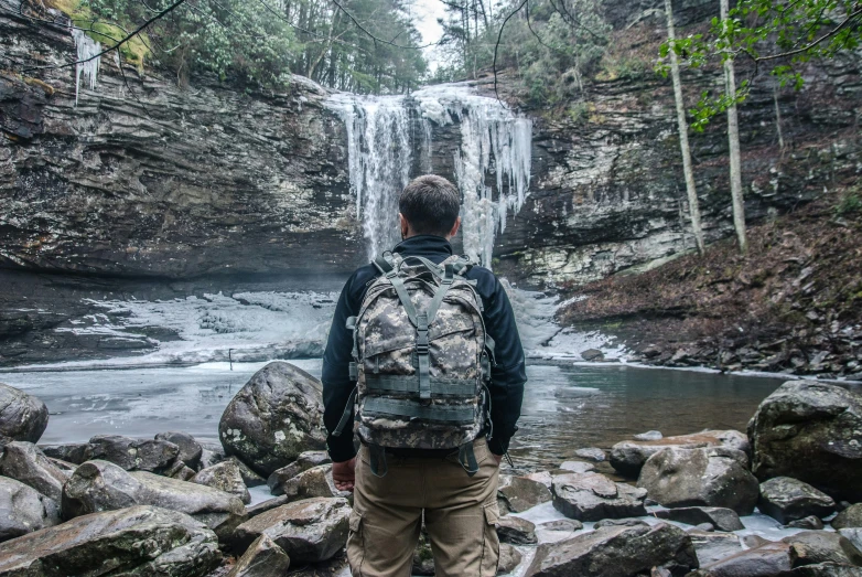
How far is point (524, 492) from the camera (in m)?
3.738
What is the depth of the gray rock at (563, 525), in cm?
329.5
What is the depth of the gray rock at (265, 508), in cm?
337.8
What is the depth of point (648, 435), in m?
5.570
